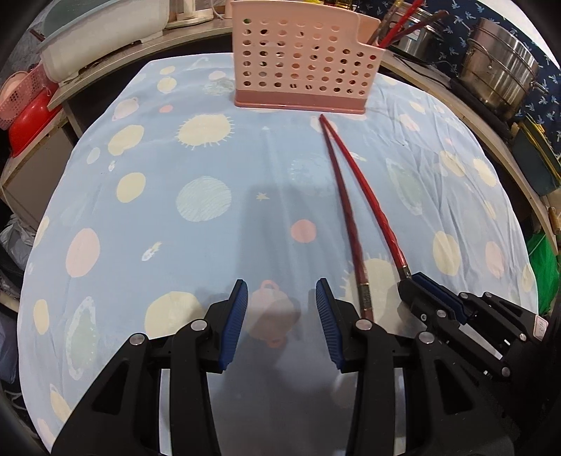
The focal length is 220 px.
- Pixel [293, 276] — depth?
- About 14 centimeters
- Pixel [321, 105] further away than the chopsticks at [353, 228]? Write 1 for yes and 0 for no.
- 1
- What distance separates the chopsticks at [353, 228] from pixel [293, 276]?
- About 6 centimeters
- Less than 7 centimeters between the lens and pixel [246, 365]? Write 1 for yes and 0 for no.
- 0
